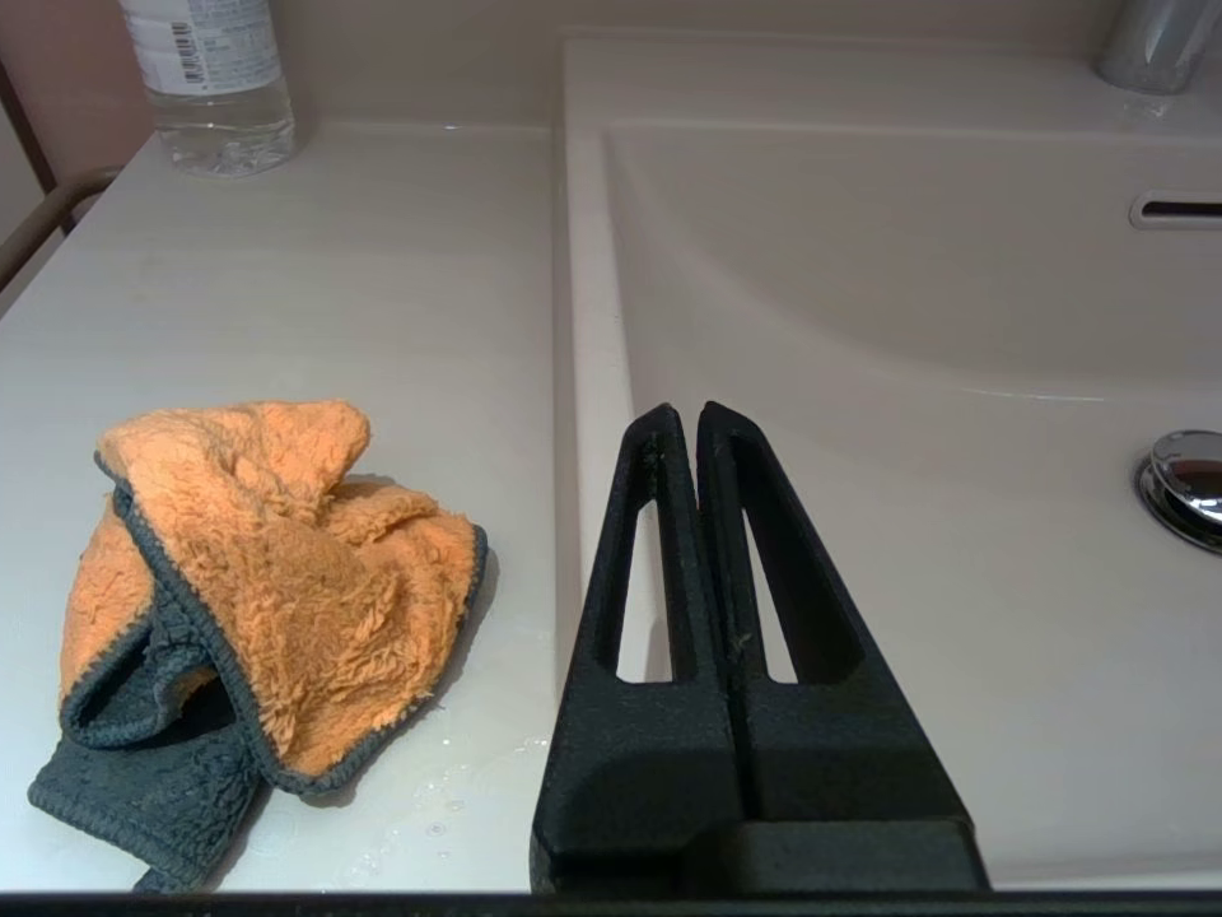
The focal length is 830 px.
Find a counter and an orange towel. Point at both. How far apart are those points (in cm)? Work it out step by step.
Counter: pixel (335, 280), depth ≈ 36.7 cm
Orange towel: pixel (271, 587), depth ≈ 17.6 cm
Offset in the image plane ≈ 12.1 cm
Depth offset = 36.7 - 17.6 = 19.1 cm
Distance = sqrt(offset in the image plane^2 + depth offset^2) = sqrt(12.1^2 + 19.1^2) = 22.6 cm
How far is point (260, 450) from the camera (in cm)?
19.9
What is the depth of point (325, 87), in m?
0.479
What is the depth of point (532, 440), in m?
0.295
